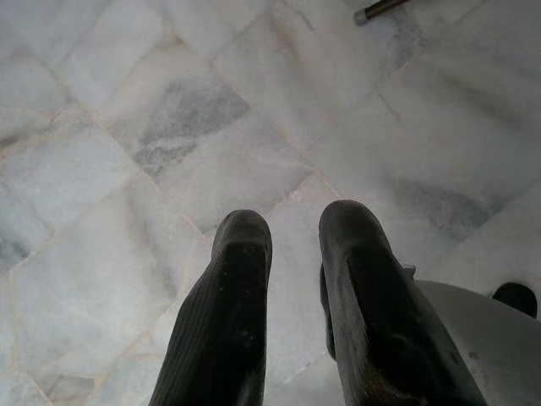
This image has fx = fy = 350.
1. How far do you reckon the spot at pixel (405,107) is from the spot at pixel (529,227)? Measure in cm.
30.3 cm
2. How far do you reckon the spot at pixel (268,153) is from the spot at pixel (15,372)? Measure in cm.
69.4 cm
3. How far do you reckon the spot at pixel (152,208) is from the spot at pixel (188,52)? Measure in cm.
33.0 cm
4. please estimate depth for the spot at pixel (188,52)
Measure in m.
0.707 m
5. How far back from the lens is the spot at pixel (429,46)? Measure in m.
0.640 m
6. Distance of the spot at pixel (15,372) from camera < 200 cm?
Yes
